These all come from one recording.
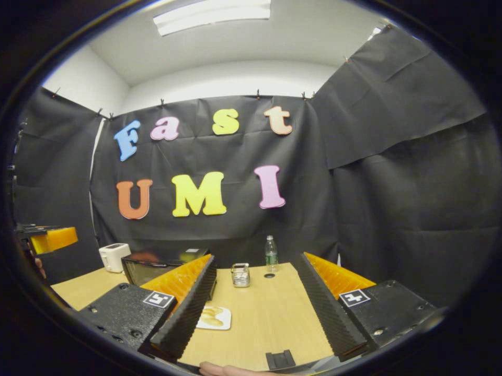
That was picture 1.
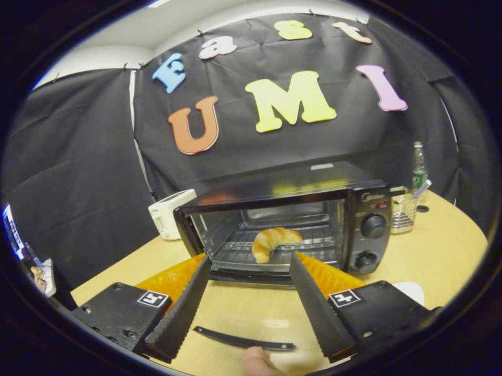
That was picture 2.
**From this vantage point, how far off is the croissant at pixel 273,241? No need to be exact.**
Somewhere near 34 centimetres.

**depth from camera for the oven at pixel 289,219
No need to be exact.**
The depth is 46 centimetres.

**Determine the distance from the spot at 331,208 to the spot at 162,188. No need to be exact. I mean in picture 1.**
About 115 centimetres, straight-line.

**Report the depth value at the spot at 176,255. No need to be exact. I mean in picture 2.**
Close to 47 centimetres.

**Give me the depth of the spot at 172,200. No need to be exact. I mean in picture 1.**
About 103 centimetres from the camera.

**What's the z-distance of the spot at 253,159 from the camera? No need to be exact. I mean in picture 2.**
It's about 75 centimetres away.

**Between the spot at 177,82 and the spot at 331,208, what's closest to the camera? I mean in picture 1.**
Should be the spot at 331,208.

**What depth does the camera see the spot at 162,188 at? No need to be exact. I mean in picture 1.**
Estimated at 105 centimetres.

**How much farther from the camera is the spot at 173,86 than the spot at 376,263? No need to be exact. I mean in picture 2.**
Looks like 62 centimetres.

